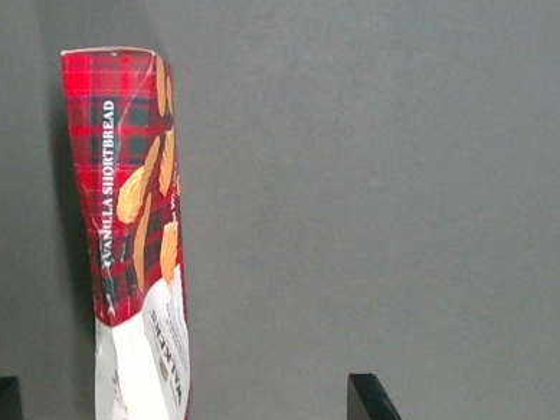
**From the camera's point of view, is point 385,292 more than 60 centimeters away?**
Nope.

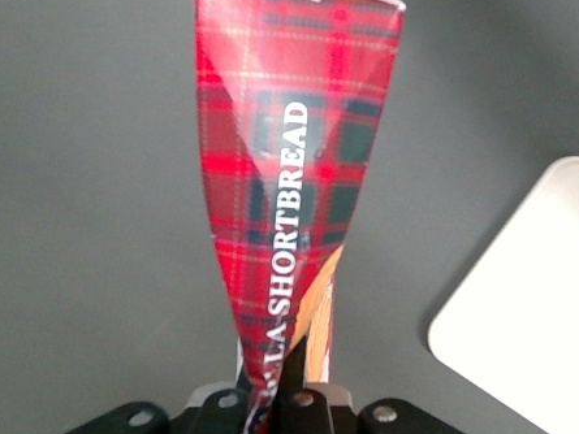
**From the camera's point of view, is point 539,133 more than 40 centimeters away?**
Yep.

